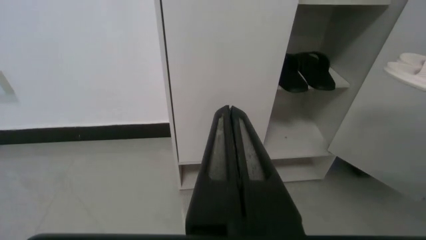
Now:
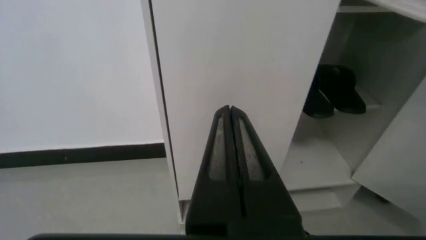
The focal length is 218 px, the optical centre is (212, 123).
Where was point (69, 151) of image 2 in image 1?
[82, 128]
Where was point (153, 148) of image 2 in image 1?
[158, 128]
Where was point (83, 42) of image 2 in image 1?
[100, 30]
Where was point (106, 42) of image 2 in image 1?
[119, 30]
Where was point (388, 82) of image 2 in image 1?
[354, 64]
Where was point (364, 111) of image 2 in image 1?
[333, 88]
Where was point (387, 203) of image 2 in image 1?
[362, 177]
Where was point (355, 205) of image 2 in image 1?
[333, 177]
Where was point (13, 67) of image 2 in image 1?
[40, 51]
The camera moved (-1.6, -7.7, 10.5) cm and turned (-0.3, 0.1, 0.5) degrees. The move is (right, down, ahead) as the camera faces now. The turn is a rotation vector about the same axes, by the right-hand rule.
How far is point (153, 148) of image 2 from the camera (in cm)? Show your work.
Match in image 1: (158, 128)
Lens distortion: small
Corrected for the turn = (158, 128) rotated by (0.3, -0.1, -0.5) degrees = (158, 127)
Shift in y = 127 - 148 = -21 px
Pixels from centre = 127 - 123 = 4 px
Depth = (focal length × move down - pixels from centre × move ahead) / shift = (218 × (-7.7) - 4 × 10.5) / (-21) = (-1678.6 - 42) / (-21) = -1720.6 / (-21) = 81.9 cm
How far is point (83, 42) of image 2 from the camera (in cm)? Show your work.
Match in image 1: (100, 30)
Lens distortion: small
Corrected for the turn = (100, 30) rotated by (0.3, -0.1, -0.5) degrees = (98, 30)
Shift in x = 98 - 83 = 15 px
Pixels from centre = 98 - 212 = -114 px
Depth = (focal length × move right - pixels from centre × move ahead) / shift = (218 × (-1.6) - (-114) × 10.5) / 15 = (-348.8 - (-1197)) / 15 = 848.2 / 15 = 56.5 cm
